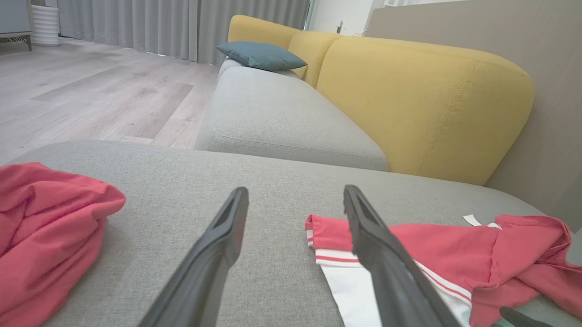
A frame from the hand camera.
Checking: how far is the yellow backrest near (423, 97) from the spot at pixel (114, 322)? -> 0.794 metres
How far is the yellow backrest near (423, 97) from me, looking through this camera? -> 0.693 metres
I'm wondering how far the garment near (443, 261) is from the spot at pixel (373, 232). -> 0.242 metres
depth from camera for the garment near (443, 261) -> 0.253 metres
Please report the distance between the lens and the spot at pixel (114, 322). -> 0.165 metres
